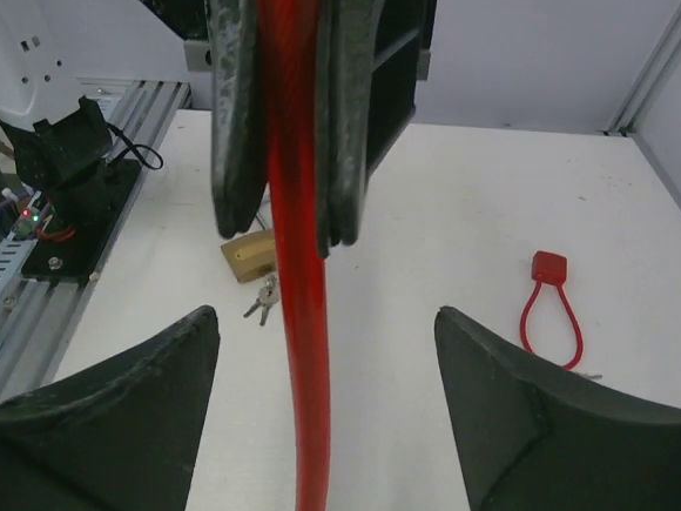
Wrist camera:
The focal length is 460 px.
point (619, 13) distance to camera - 25 inches.
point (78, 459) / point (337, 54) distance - 3 inches.
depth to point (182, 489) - 4 inches.
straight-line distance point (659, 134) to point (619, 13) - 7 inches.
